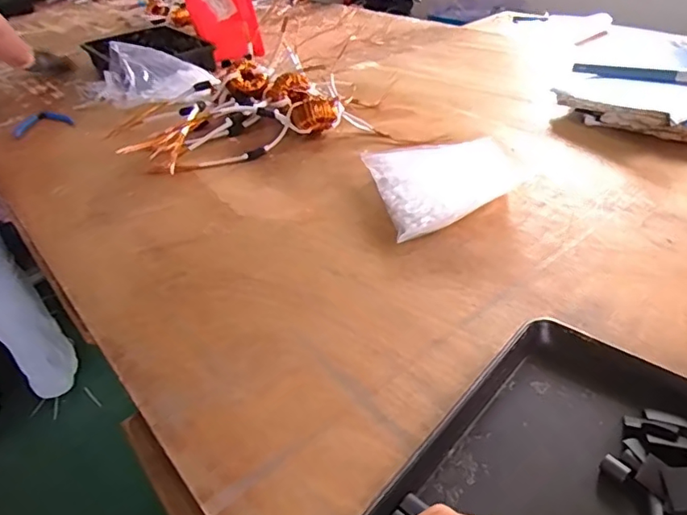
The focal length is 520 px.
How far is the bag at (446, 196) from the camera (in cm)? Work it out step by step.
Opposite edges: (391, 220), (522, 163)
Real span parallel to the image plane ~ 20.9 cm
Apparent span = sqrt((522 - 391)**2 + (220 - 163)**2) = 143 px
Distance = focal length * real span / apparent span = 520 * 20.9 / 143 = 76.0 cm
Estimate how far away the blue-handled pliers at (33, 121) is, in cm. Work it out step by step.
Opposite edges: (11, 132), (71, 118)
Real span parallel to the image plane ~ 13.4 cm
Apparent span = sqrt((71 - 11)**2 + (132 - 118)**2) = 62 px
Distance = focal length * real span / apparent span = 520 * 13.4 / 62 = 112.4 cm
